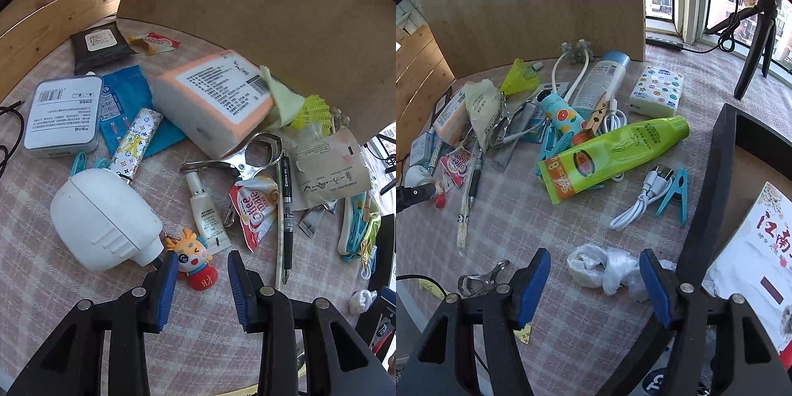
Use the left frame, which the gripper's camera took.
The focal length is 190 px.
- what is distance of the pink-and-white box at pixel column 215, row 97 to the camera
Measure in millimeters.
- Roughly 125 mm.
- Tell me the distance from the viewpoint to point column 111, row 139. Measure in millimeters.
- 143 mm or so.
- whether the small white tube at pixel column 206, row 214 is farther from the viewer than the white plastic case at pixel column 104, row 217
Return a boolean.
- true
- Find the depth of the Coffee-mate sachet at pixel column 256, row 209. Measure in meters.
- The Coffee-mate sachet at pixel column 256, row 209 sits about 0.157 m away.
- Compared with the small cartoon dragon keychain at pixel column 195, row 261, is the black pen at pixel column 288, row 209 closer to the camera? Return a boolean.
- false
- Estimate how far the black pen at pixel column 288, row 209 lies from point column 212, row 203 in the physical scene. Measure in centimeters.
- ~7.8 cm
